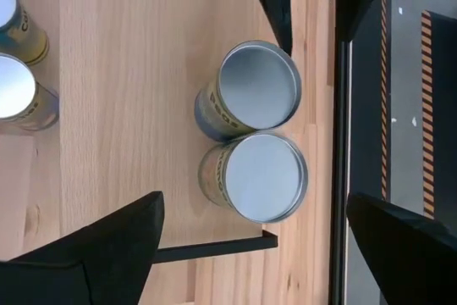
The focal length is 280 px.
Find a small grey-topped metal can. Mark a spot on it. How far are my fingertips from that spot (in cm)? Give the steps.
Where the fingertips would meet: at (260, 201), depth ~ 10.9 cm
Small grey-topped metal can: at (8, 97), depth ~ 27.9 cm
Forward = object depth - fingertip depth = 27.9 - 10.9 = 17.0 cm
Right of the fingertips ~ -24.1 cm
Down from the fingertips ~ -7.7 cm
Straight-line distance = sqrt(forward**2 + right**2 + down**2) = sqrt(17.0**2 + (-24.1)**2 + (-7.7)**2) = 30.5 cm
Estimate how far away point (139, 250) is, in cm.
8.3
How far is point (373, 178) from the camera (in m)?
1.57
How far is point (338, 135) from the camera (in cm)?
50.8
